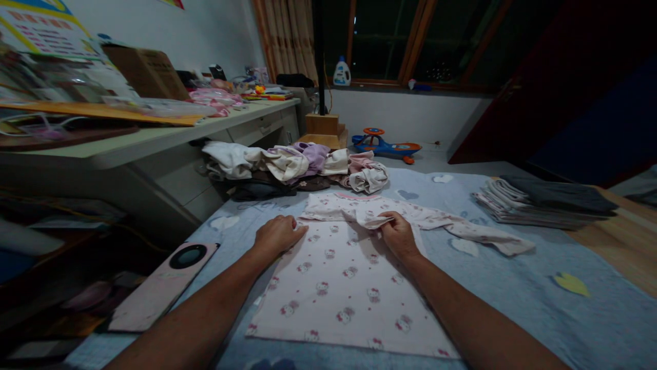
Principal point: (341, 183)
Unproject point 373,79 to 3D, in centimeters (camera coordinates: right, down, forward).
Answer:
(35.0, -151.7, 176.0)

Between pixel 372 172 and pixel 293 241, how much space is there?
35.8cm

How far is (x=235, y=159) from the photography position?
40.6cm

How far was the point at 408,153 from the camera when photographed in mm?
1864

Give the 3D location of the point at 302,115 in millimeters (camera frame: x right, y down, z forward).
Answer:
(-314, -697, 1251)

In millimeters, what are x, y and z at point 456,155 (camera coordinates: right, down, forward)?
(1371, -435, 1910)

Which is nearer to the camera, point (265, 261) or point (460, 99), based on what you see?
point (265, 261)

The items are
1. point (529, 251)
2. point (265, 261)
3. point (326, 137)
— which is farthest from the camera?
point (326, 137)

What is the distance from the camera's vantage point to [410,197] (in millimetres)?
551

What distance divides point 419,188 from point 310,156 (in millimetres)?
426

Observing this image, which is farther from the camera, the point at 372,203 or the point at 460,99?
the point at 460,99

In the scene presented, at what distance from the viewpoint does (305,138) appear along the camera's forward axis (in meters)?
0.897

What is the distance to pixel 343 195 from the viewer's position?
0.532 m

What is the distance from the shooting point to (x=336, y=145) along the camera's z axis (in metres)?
0.817

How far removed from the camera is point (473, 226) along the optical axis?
0.446m

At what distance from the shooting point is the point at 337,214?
44.4 centimetres

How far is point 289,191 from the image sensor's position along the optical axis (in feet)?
1.699

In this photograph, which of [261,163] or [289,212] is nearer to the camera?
[289,212]

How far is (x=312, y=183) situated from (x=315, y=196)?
6.1 centimetres

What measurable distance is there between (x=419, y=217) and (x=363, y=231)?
0.178m

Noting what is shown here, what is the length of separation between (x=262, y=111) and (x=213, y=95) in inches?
7.09

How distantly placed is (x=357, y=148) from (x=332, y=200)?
1.648 metres

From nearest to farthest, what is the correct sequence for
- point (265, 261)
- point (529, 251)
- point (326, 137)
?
1. point (265, 261)
2. point (529, 251)
3. point (326, 137)
